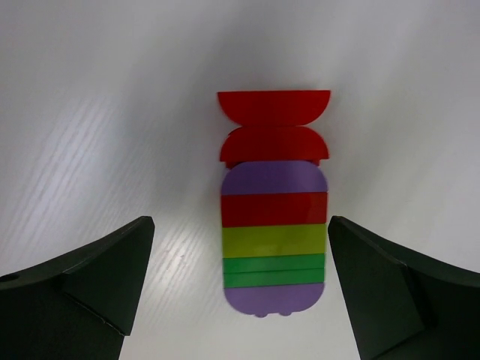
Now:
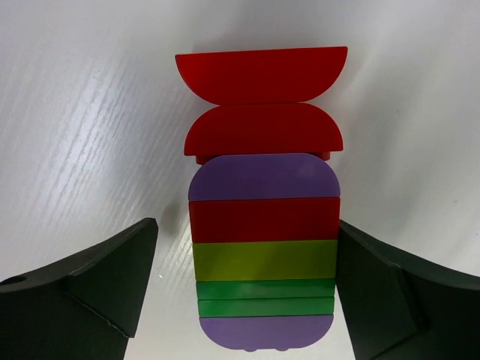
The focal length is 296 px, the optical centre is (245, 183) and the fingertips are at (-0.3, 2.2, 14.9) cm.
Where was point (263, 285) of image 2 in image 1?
[273, 260]
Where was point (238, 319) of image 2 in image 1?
[252, 289]
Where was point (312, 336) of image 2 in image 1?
[309, 301]
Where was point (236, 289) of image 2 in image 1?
[252, 263]
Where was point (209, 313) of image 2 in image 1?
[231, 284]
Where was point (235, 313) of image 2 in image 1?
[251, 284]
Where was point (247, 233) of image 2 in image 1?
[262, 219]
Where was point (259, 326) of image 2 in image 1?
[269, 294]
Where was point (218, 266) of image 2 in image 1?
[239, 245]
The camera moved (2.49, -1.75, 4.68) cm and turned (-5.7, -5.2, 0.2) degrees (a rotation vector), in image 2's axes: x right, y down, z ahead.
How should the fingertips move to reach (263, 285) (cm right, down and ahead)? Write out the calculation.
Match in image 1: (273, 260)
Lens distortion: small
Corrected for the turn = (273, 260) rotated by (5.7, 5.2, -0.2) degrees = (300, 230)
Shift in y = 230 - 285 = -55 px
Pixels from centre = 230 - 183 = 47 px
Depth = (focal length * move down - pixels from centre * move ahead) / shift = (296 * (-1.75) - 47 * 4.68) / (-55) = (-518 - 219.96) / (-55) = -737.96 / (-55) = 13.4 cm
Right of the camera = (x - centre x) * depth / focal length = (263 - 245) * 13.4 / 296 = 0.8 cm
Down from the camera = (y - centre y) * depth / focal length = (285 - 183) * 13.4 / 296 = 4.6 cm
From the fingertips = (right, down, depth) - fingertips = (0.8, 4.6, 13.4) - (-0.3, 2.2, 14.9) = (1.1, 2.4, -1.5) cm
Would closing now pinch that exact spot? maybe
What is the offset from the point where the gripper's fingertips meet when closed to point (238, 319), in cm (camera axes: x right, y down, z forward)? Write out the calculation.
Match in image 1: (252, 289)
Lens distortion: small
Corrected for the turn = (252, 289) rotated by (5.7, 5.2, -0.2) degrees = (279, 257)
Shift in y = 257 - 319 = -62 px
Pixels from centre = 257 - 183 = 74 px
Depth = (focal length * move down - pixels from centre * move ahead) / shift = (296 * (-1.75) - 74 * 4.68) / (-62) = (-518 - 346.32) / (-62) = -864.32 / (-62) = 13.9 cm
Right of the camera = (x - centre x) * depth / focal length = (238 - 245) * 13.9 / 296 = -0.3 cm
Down from the camera = (y - centre y) * depth / focal length = (319 - 183) * 13.9 / 296 = 6.4 cm
From the fingertips = (right, down, depth) - fingertips = (-0.3, 6.4, 13.9) - (-0.3, 2.2, 14.9) = (0.0, 4.2, -1.0) cm
Would closing now pinch that exact spot? no
